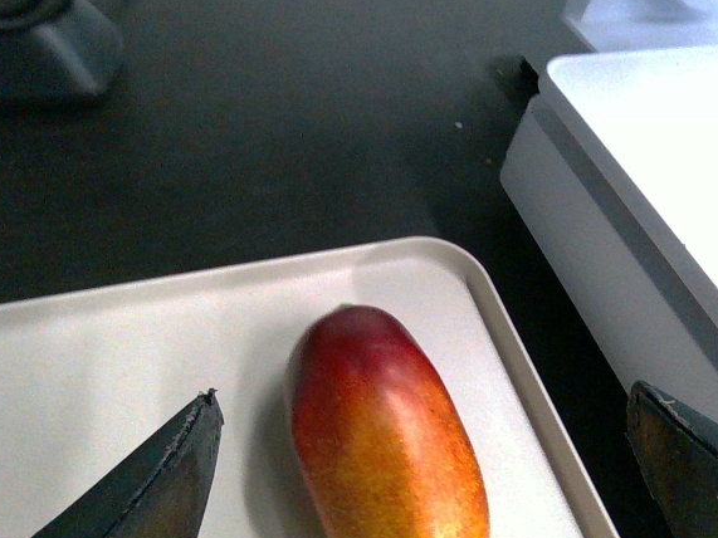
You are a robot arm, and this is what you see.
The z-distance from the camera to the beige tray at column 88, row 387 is 0.224 meters.
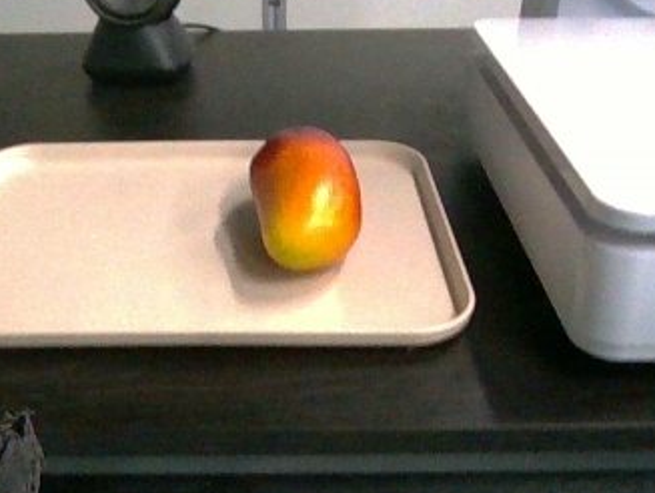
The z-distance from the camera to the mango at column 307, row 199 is 0.421 meters.
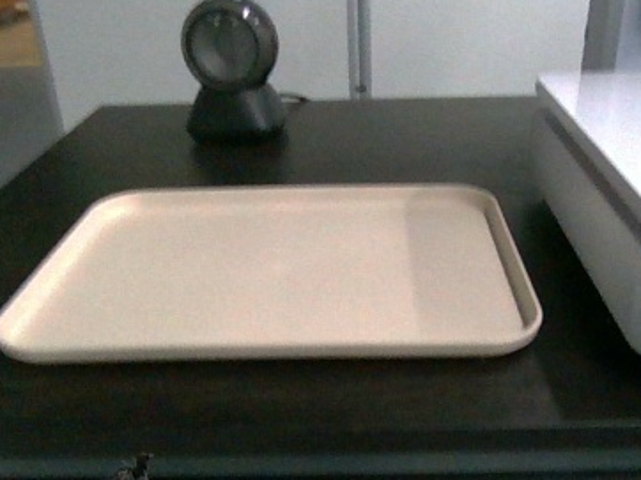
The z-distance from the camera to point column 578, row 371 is 0.352 meters.
